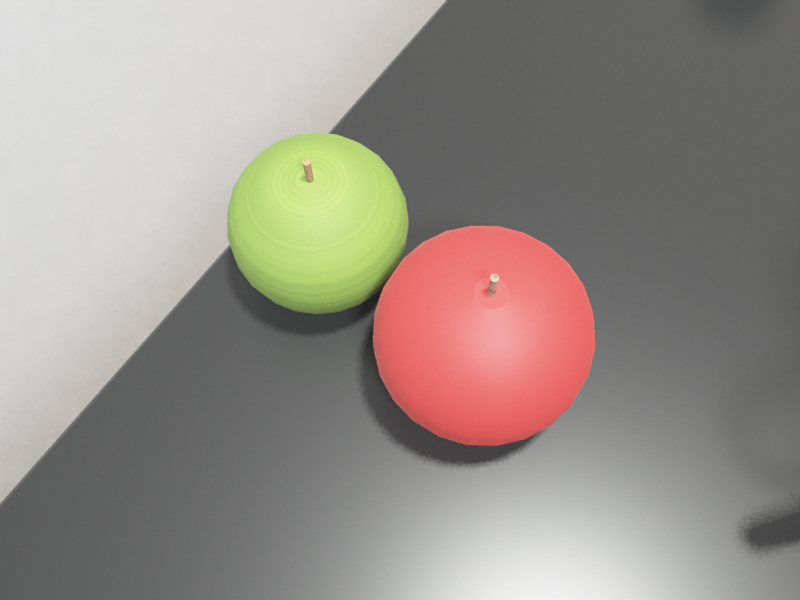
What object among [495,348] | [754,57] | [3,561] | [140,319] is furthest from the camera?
[140,319]

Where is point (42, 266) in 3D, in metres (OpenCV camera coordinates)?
(-0.340, -0.032, 0.831)

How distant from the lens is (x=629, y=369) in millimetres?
307

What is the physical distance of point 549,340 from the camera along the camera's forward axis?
0.25 metres

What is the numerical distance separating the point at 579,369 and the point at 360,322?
8.9cm

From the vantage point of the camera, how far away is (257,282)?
28.6cm

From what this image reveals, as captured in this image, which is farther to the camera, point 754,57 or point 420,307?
point 754,57

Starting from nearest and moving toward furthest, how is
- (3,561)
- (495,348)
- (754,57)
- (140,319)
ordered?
(495,348) → (3,561) → (754,57) → (140,319)

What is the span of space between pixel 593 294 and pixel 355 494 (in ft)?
0.37

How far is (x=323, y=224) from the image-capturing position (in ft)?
0.89

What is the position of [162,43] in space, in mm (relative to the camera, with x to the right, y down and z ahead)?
(-218, -235, 801)

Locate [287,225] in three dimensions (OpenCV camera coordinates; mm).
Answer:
(-35, -23, 271)

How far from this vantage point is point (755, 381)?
305 millimetres

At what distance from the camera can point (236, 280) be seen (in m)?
0.32

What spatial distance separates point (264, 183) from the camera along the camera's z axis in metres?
0.28

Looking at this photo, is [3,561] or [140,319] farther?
[140,319]

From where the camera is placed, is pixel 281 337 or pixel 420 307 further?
pixel 281 337

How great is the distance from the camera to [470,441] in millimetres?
265

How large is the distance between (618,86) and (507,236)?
12.9cm

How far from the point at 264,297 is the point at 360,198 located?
6.6cm

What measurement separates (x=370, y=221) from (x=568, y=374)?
78mm

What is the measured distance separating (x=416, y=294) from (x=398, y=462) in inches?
2.71

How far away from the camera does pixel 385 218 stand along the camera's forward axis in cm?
28.0
